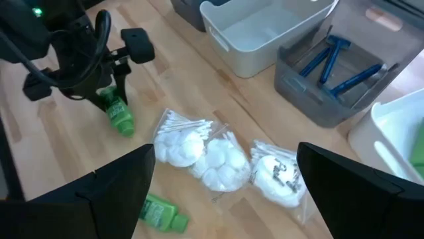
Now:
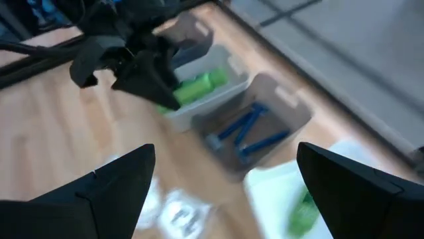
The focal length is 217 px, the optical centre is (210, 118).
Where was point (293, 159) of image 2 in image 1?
[394, 96]
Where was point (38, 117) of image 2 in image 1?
hidden
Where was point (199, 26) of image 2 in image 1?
out of view
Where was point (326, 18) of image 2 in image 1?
out of view
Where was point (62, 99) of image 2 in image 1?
hidden
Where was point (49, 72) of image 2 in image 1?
hidden
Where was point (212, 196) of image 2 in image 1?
hidden
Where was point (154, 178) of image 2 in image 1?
[230, 132]
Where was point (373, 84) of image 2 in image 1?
hidden
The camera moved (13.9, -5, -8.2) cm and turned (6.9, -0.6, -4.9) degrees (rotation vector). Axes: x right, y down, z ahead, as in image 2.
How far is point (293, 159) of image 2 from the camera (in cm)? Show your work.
In image 1: (394, 96)
Lens distortion: small
Without the rotation = (394, 96) rotated by (-6.9, 0.6, 4.9) degrees = (398, 138)
Disparity in x = 398 - 293 = 105 px
Pixels from centre = 398 - 210 = 188 px
Depth = (focal length * move right - pixels from centre * move ahead) / disparity = (217 * 13.9 - 188 * (-8.2)) / 105 = (3016.3 - (-1541.6)) / 105 = 4557.9 / 105 = 43.4 cm
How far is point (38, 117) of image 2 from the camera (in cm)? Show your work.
In image 1: hidden, so can't triangulate
Depth by eye ≈ 52.5 cm
